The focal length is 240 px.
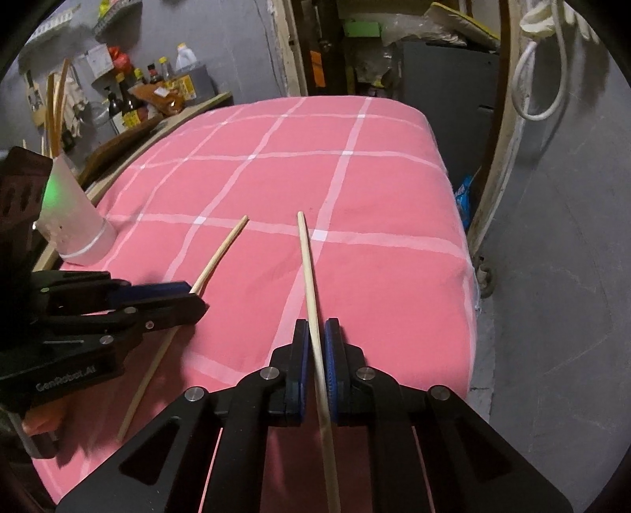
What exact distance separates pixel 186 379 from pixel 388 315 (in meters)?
0.117

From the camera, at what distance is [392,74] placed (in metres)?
0.994

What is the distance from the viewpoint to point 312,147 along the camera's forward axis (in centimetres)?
23.5

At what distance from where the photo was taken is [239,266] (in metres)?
0.157

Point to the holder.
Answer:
[81, 225]

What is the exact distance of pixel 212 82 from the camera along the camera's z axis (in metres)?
0.629

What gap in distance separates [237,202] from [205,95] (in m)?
0.722

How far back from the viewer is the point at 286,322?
0.422 feet

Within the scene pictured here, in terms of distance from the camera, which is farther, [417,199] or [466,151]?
[466,151]

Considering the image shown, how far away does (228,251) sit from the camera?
0.167 m

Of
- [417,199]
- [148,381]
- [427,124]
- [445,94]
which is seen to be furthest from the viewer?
[445,94]

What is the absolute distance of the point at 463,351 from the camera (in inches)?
4.00

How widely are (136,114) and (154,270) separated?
83.7cm

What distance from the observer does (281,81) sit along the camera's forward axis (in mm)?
615

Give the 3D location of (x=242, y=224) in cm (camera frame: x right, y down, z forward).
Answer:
(-5.5, -3.0, 18.1)

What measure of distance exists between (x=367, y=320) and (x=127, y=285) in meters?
0.146

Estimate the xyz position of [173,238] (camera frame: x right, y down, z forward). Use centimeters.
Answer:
(-12.4, -2.3, 18.9)

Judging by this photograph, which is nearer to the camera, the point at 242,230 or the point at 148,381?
the point at 148,381
